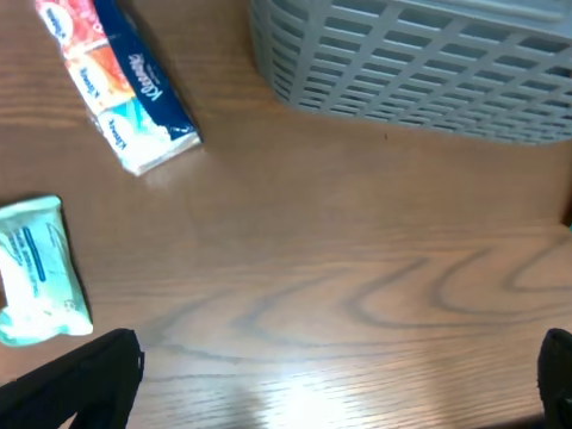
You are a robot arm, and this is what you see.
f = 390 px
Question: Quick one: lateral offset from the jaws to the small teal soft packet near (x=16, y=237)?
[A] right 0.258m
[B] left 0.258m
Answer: B

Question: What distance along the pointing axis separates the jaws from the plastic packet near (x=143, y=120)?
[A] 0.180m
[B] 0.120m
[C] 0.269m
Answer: C

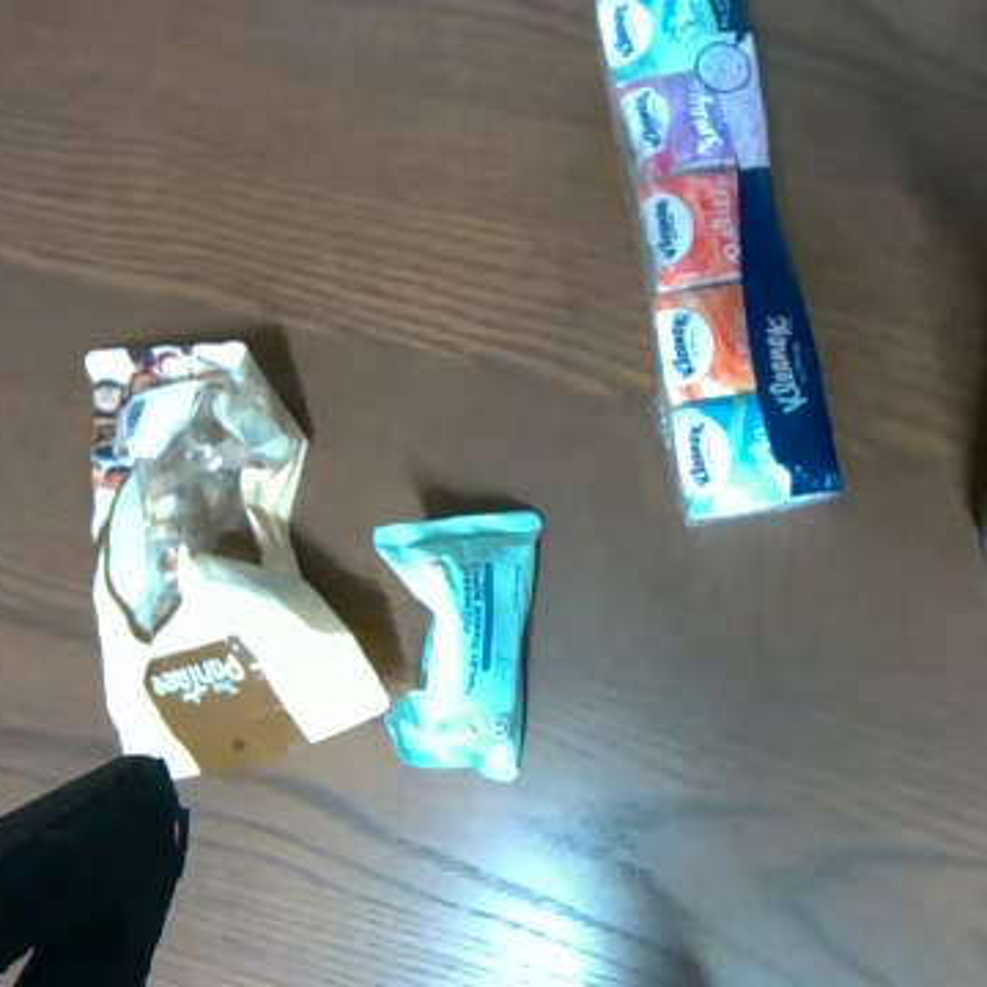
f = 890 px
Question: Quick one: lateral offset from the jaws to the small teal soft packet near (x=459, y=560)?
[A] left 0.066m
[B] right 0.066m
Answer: A

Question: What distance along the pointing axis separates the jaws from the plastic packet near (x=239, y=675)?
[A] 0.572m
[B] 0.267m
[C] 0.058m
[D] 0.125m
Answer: B

